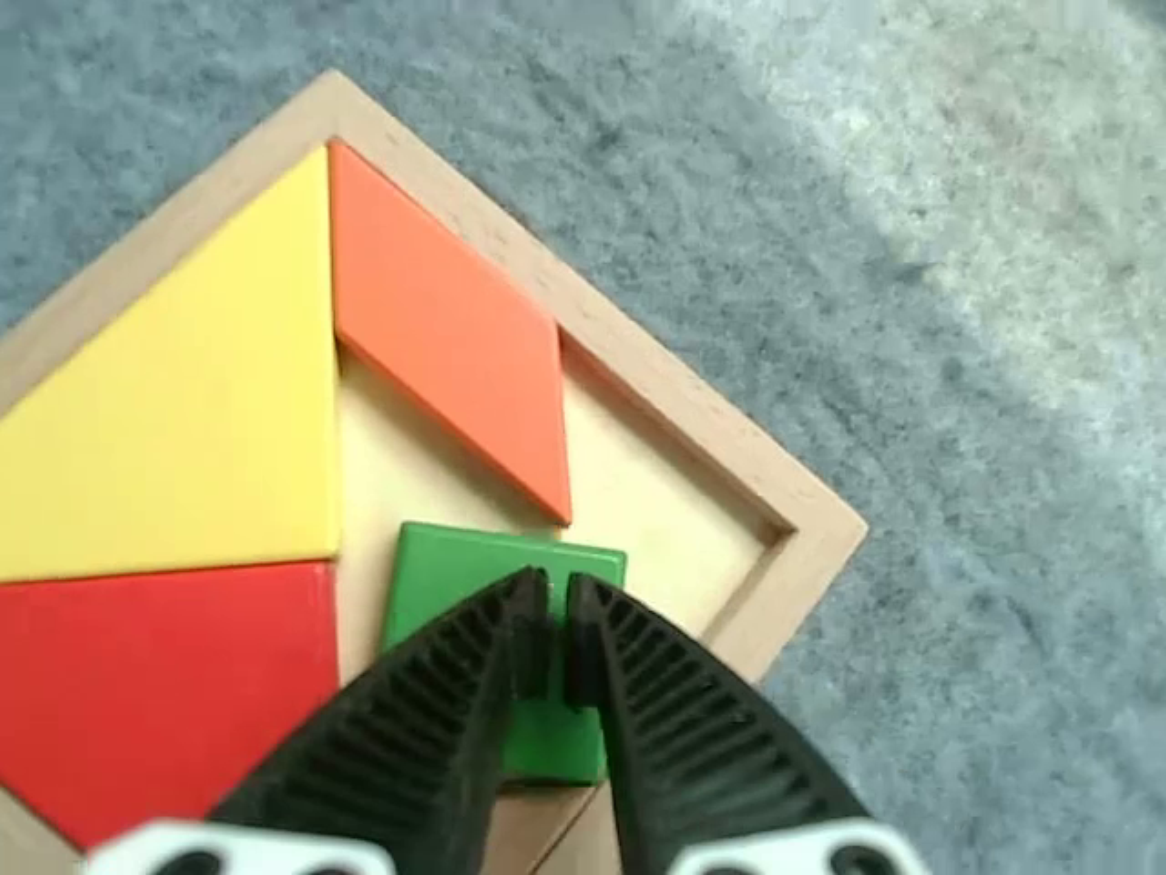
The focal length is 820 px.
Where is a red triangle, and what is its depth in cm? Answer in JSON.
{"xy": [166, 677], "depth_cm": 11.6}
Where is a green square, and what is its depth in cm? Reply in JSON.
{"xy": [458, 567], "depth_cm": 12.4}
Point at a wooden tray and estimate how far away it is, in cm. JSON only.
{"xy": [802, 529], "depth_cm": 14.0}
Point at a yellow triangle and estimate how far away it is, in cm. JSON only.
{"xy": [203, 420], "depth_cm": 12.4}
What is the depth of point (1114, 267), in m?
0.172
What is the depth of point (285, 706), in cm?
11.8
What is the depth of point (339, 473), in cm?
12.9
